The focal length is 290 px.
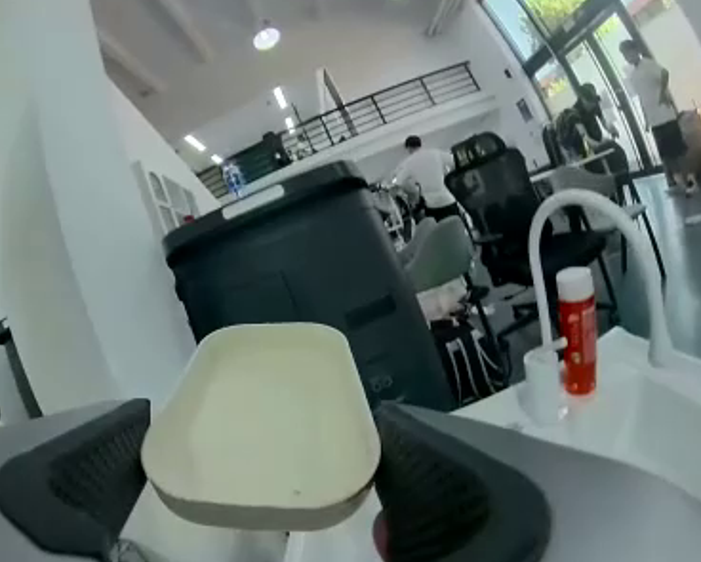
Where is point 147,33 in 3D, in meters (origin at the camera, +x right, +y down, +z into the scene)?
(-3.103, -4.282, 3.051)

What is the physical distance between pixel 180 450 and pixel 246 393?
32 millimetres

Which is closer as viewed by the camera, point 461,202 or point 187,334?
point 187,334

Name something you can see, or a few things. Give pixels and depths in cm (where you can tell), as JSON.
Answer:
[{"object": "cream oblong dish", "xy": [263, 442], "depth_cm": 8.8}, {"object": "curved tap", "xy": [625, 221]}, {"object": "red tube", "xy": [578, 328]}]

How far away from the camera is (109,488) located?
5.2cm

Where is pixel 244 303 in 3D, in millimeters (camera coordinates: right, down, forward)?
(-219, 51, 578)

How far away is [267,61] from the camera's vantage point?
15.502 feet

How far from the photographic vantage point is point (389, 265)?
2.149ft

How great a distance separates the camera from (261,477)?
0.077 metres

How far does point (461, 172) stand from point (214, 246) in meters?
1.589

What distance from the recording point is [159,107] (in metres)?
4.465

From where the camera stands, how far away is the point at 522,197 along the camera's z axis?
5.299ft

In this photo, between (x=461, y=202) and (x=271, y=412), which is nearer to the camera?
(x=271, y=412)

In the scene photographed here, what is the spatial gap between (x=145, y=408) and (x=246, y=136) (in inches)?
268.82

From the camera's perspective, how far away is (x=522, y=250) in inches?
63.48

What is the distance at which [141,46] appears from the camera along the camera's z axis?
3201mm

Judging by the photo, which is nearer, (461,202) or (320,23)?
(461,202)

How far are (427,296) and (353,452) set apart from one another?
1345mm
